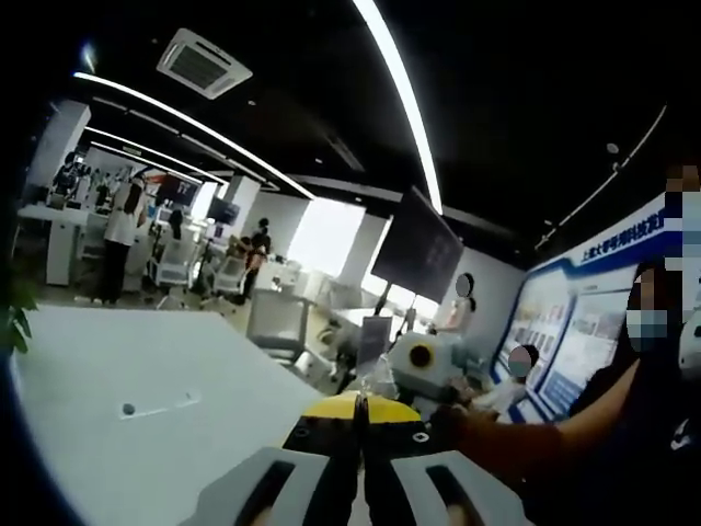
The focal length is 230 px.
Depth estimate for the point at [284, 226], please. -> 5.93 metres
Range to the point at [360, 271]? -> 5.15 metres
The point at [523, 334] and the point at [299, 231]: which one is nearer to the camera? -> the point at [523, 334]
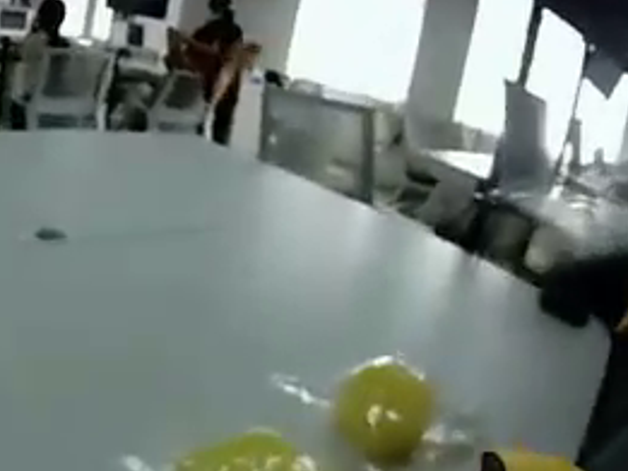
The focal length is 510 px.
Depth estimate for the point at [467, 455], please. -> 0.39 metres
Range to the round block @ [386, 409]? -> 0.36 metres
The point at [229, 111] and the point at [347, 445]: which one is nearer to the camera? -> the point at [347, 445]
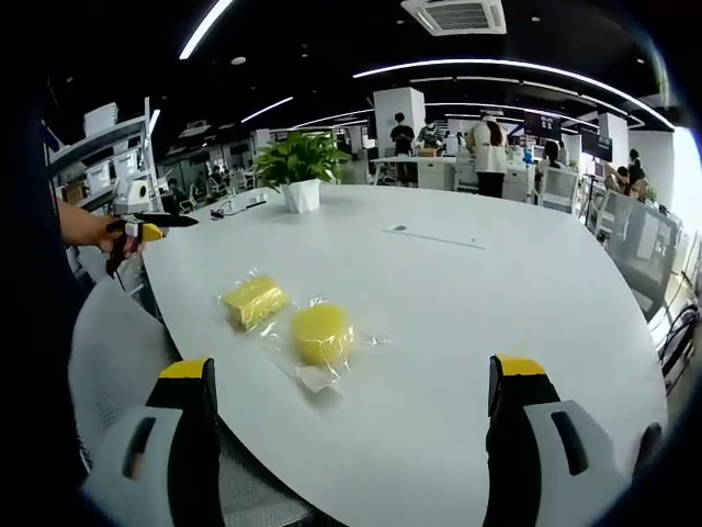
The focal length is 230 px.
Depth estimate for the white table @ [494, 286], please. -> 0.36 metres
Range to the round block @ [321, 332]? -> 0.27 metres
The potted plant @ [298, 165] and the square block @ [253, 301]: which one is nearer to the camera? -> the square block
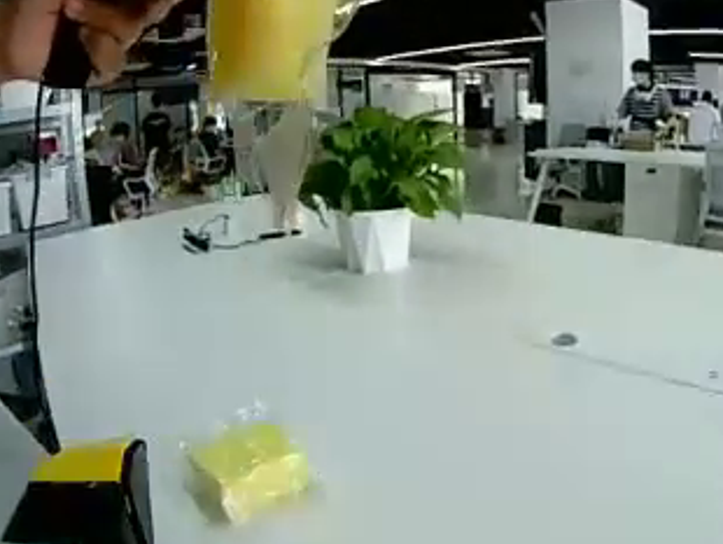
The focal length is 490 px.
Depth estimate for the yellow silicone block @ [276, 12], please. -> 0.18 metres
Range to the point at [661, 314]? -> 0.65 metres
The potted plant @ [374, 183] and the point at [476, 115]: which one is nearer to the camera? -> the potted plant @ [374, 183]
